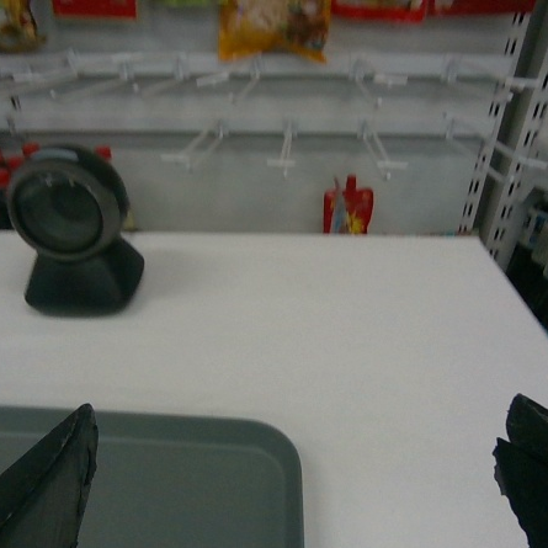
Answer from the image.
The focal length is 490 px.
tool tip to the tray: 20.4 centimetres.
